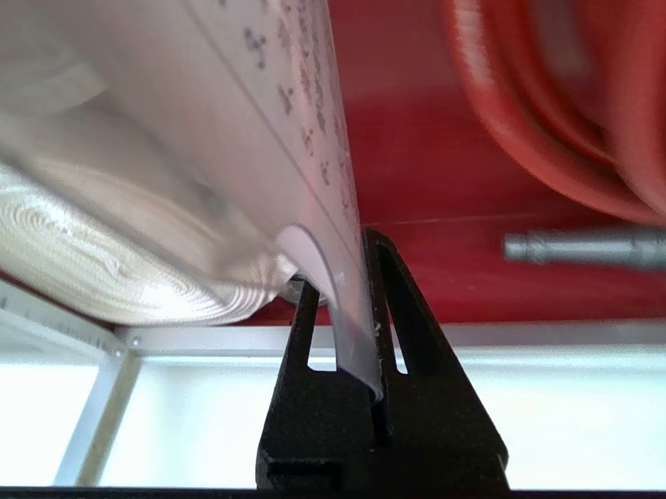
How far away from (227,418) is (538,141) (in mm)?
374

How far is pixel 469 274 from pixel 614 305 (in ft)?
0.480

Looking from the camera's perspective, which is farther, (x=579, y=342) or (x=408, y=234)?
(x=408, y=234)

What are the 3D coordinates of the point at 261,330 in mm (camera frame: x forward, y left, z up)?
(459, 72, -83)

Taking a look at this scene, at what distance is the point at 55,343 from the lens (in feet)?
1.450

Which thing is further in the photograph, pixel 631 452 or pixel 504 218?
pixel 504 218

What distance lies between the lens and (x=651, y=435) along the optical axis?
379 mm

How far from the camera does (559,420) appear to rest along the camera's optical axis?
0.394 m

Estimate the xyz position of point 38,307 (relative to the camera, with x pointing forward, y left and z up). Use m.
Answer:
(0.384, 0.258, -0.051)

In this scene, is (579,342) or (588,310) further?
(588,310)

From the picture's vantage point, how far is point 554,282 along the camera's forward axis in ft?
1.631

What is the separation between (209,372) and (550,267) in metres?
0.383

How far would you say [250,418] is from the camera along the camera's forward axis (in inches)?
17.37

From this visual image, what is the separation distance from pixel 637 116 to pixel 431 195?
33.8 cm

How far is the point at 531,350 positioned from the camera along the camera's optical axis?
16.07 inches

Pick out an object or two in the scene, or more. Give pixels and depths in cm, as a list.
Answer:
- grey metal nozzle (619, 248): 42.3 cm

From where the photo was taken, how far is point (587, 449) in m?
0.384

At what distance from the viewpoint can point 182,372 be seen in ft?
1.550
